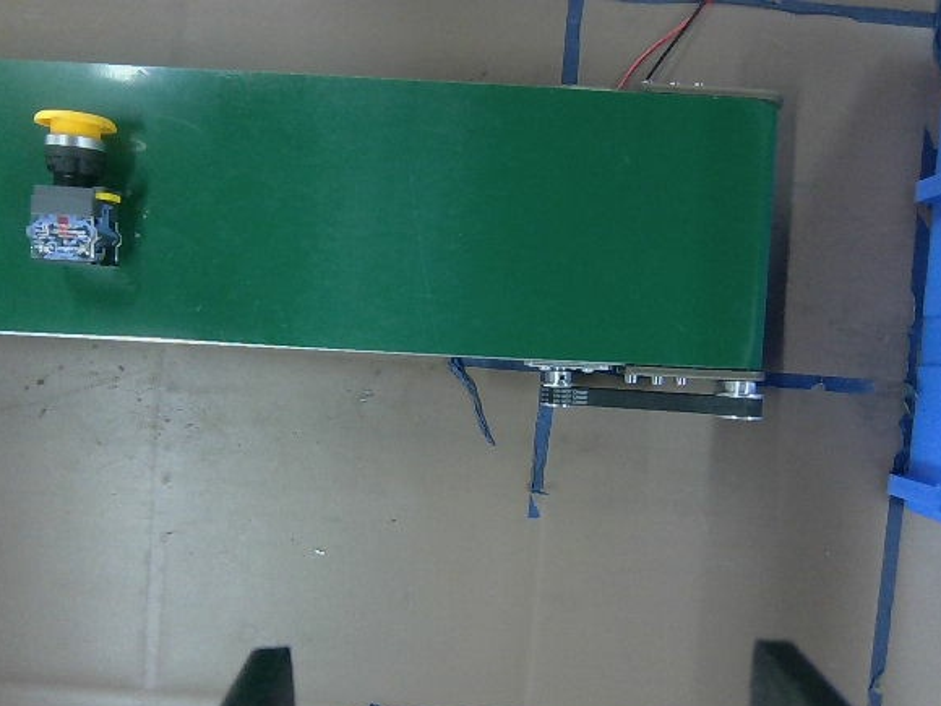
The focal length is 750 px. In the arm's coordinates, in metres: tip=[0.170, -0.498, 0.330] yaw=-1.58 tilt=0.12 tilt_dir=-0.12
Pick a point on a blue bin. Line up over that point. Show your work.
Blue bin: pixel (936, 486)
Going straight down, the gripper lands at: (476, 484)
Gap right in the picture ≈ 0.274 m
Gap up in the picture ≈ -0.001 m
Picture right, in the arm's axes = (cos(yaw), sin(yaw)) = (cos(-1.58), sin(-1.58)) = (-0.009, -1.000)
Picture up, in the arm's axes = (-sin(yaw), cos(yaw)) = (1.000, -0.009)
Move = gap right · picture right + gap up · picture up = 0.274 · (-0.009, -1.000) + (-0.001) · (1.000, -0.009) = (-0.003, -0.274) m
Target = tip + move = (0.170, -0.498) + (-0.003, -0.274) = (0.167, -0.772) m
Length of the move = √((-0.003)² + (-0.274)²) = 0.274 m
Lined up already (within 0.02 m)? 0.274 ≥ 0.02, so no
